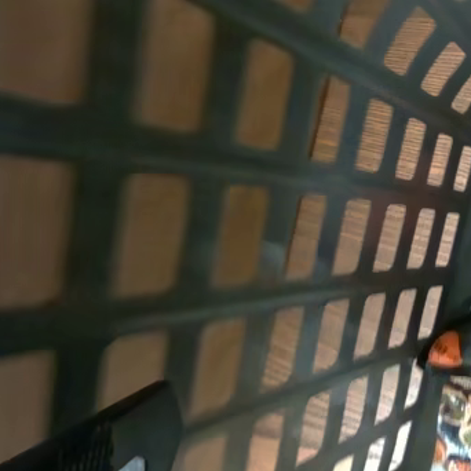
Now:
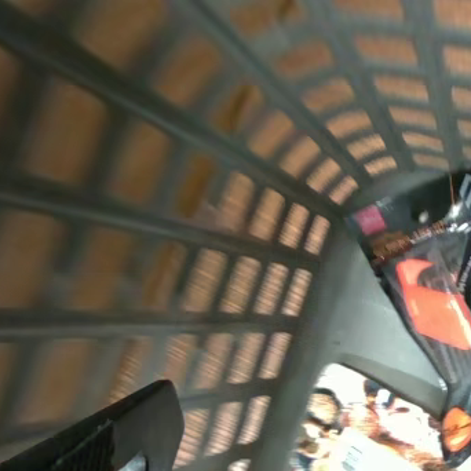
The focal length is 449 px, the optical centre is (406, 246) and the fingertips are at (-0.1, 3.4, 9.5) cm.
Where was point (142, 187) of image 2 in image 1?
[272, 129]
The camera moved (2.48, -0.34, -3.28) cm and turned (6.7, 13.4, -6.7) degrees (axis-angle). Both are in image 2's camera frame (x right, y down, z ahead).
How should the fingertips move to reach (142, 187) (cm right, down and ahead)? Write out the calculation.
Match in image 1: (272, 129)
Lens distortion: small
Corrected for the turn = (272, 129) rotated by (-6.7, -13.4, 6.7) degrees = (166, 153)
Shift in y = 153 − 187 = -34 px
Pixels from centre = 153 − 246 = -93 px
Depth = (focal length × move down − pixels from centre × move ahead) ÷ shift = (449 × (-0.34) − (-93) × (-3.28)) ÷ (-34) = (-152.66 − 305.04) ÷ (-34) = -457.7 ÷ (-34) = 13.5 cm
Right of the camera = (x − centre x) × depth ÷ focal length = (142 − 406) × 13.5 ÷ 449 = -7.9 cm
Down from the camera = (y − centre y) × depth ÷ focal length = (187 − 246) × 13.5 ÷ 449 = -1.8 cm
Offset = (right, down, depth) − fingertips = (-7.9, -1.8, 13.5) − (-0.1, 3.4, 9.5) = (-7.8, -5.2, 4.0) cm
Between the fingers? no
